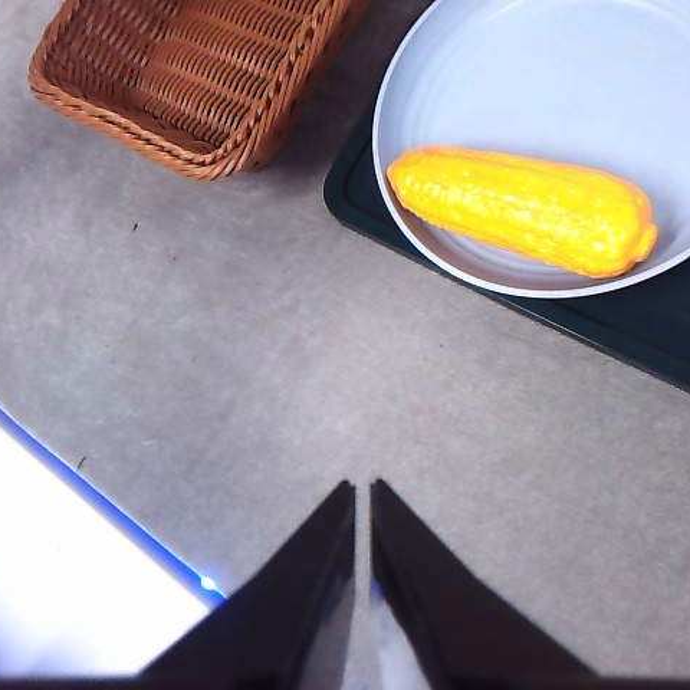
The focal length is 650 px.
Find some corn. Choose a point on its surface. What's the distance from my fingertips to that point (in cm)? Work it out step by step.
Where the fingertips would meet: at (364, 498), depth ≈ 12.3 cm
Corn: at (580, 219), depth ≈ 28.8 cm
Ahead = object depth − fingertip depth = 28.8 − 12.3 = 16.5 cm
Right of the fingertips ≈ 9.7 cm
Down from the fingertips ≈ -8.5 cm
Distance = √(ahead² + right² + down²) = √(16.5² + 9.7² + (-8.5)²) = 20.9 cm
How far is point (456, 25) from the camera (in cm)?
36.7
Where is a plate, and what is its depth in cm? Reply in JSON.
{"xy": [666, 94], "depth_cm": 33.1}
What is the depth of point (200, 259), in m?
0.417
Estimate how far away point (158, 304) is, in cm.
42.0
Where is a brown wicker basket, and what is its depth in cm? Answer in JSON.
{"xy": [196, 82], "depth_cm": 43.3}
